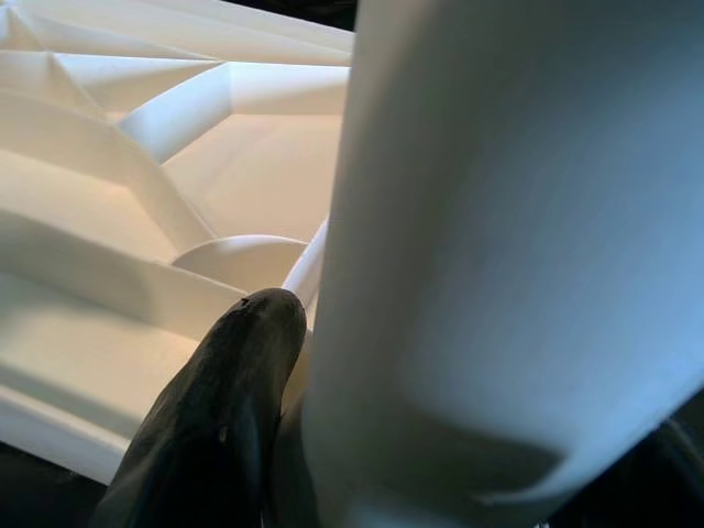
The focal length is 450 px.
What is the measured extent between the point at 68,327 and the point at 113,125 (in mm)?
94

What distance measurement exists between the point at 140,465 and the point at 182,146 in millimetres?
195

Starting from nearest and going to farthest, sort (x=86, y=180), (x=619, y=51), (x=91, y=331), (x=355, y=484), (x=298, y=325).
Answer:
(x=619, y=51), (x=355, y=484), (x=298, y=325), (x=91, y=331), (x=86, y=180)

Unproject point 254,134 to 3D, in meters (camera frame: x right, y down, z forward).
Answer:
(-0.054, -0.069, 0.246)

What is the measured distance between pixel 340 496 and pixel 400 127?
4.9 cm

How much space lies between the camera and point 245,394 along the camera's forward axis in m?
0.062

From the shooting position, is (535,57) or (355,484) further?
(355,484)

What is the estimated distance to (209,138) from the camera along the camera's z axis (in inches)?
9.22

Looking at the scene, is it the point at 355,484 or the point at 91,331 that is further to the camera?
the point at 91,331

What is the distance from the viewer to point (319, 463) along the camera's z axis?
6.1 cm

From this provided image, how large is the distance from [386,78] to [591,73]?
0.73 inches

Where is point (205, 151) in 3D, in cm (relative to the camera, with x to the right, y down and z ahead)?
(-7.4, -5.4, 22.3)

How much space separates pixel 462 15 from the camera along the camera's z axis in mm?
38

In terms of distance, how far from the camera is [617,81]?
40 mm

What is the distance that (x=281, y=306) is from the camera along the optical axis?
8.2 centimetres

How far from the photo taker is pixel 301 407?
0.208 ft

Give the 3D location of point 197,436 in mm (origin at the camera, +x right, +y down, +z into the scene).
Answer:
(-20, 23, 57)

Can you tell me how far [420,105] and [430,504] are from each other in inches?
1.96

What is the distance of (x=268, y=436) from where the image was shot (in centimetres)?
6.6

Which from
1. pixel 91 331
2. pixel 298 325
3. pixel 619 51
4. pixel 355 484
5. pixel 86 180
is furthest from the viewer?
pixel 86 180

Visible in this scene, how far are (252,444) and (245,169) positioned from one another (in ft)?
0.567

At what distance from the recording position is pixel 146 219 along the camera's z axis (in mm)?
169

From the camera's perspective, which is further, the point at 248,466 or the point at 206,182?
the point at 206,182
